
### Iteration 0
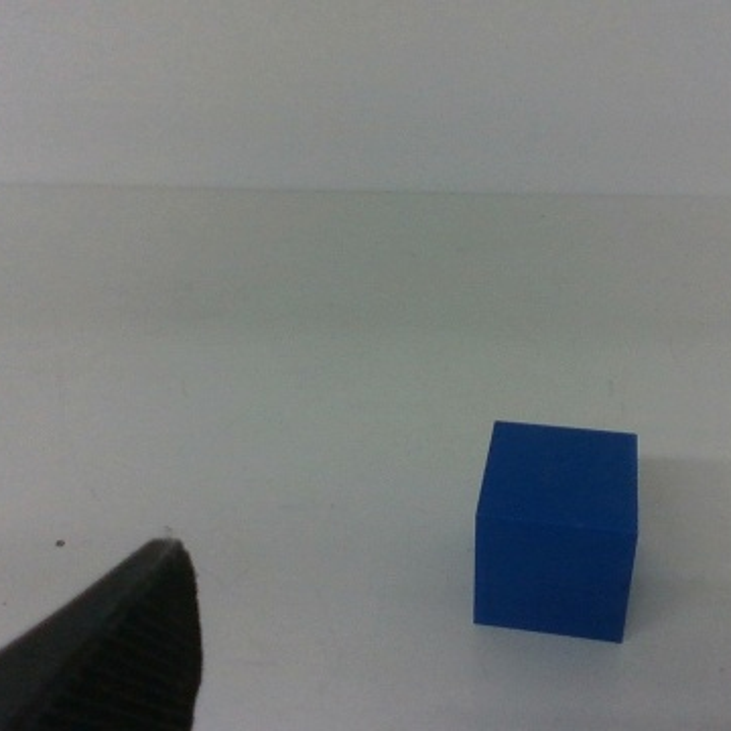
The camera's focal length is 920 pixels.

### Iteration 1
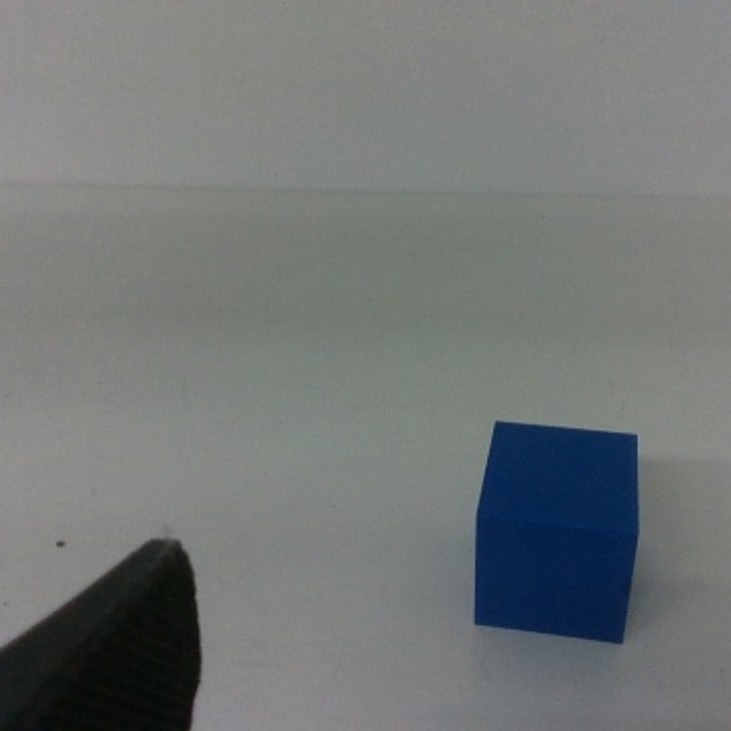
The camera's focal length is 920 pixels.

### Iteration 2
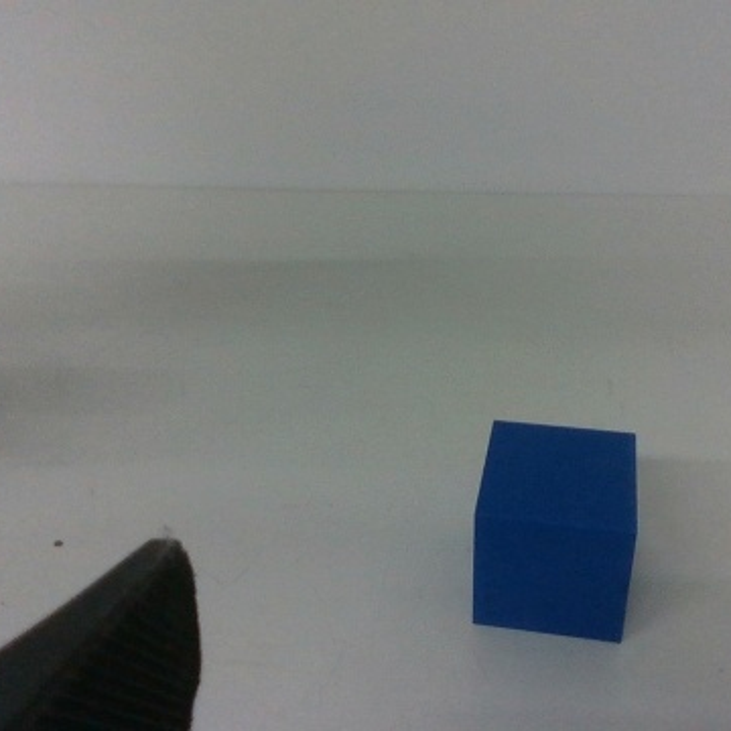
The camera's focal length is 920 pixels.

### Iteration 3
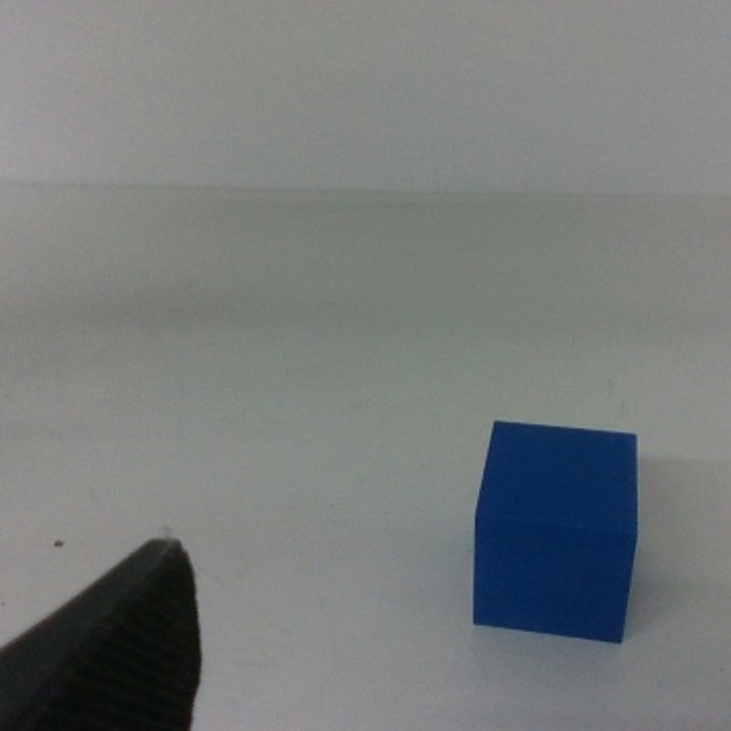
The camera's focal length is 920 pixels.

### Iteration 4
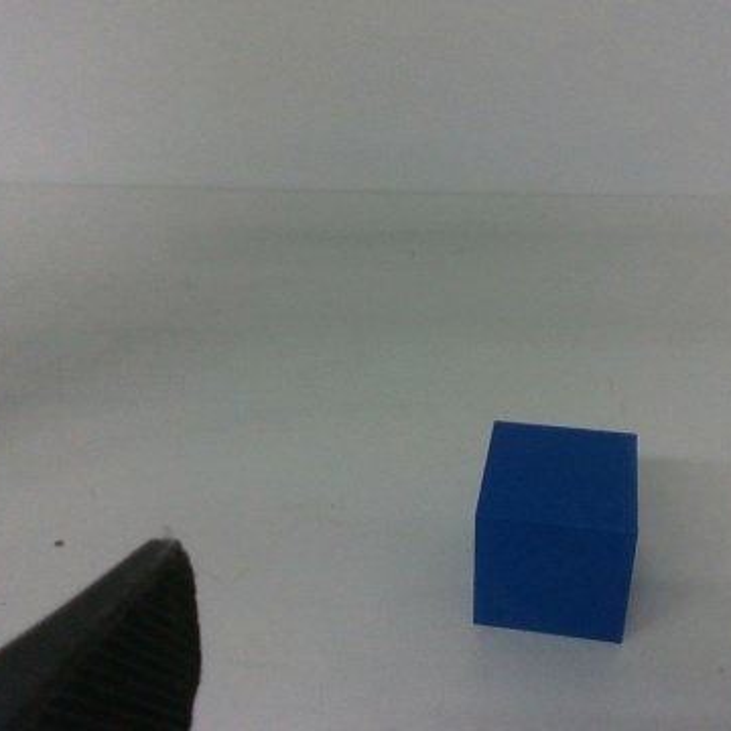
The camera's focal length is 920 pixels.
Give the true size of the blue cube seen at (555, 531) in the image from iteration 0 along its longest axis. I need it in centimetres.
Looks like 6.7 centimeters.
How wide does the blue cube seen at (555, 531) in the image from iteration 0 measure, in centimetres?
About 4.8 centimeters across.
